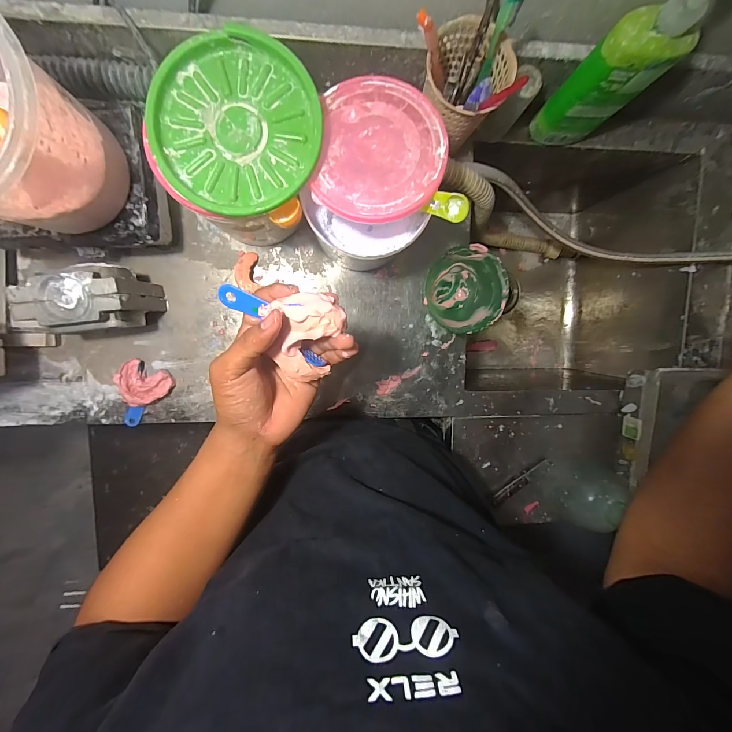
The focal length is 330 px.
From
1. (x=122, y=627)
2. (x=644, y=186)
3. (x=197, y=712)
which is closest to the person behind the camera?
(x=197, y=712)

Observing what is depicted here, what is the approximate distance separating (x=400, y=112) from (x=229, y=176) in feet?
0.636

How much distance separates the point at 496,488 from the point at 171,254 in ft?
2.154

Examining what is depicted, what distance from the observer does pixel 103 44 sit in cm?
40.9

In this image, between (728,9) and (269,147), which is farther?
(728,9)

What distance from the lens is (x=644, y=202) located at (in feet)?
2.139

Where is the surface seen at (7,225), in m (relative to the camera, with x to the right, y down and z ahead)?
(-0.434, -0.170, 0.403)

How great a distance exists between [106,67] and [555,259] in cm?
90.2

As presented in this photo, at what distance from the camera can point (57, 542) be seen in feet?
4.448

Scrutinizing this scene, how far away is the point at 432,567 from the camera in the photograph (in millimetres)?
256

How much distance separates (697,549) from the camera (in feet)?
1.112

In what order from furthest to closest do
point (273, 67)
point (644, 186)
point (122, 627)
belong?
point (644, 186) → point (273, 67) → point (122, 627)

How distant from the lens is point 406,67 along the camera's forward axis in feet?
1.432

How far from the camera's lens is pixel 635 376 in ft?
1.848

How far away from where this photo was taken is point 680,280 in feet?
1.900

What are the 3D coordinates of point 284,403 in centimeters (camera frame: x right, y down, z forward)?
(-7.3, 3.4, 30.0)

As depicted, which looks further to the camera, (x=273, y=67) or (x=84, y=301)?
(x=84, y=301)

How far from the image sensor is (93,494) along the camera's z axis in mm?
1321

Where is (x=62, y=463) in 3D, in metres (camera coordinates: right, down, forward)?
(-1.180, 0.378, 1.294)

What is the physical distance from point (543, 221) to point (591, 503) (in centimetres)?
50.2

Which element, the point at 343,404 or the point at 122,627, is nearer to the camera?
the point at 122,627

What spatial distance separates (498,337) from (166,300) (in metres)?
0.734

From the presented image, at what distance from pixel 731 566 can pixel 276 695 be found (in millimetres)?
437
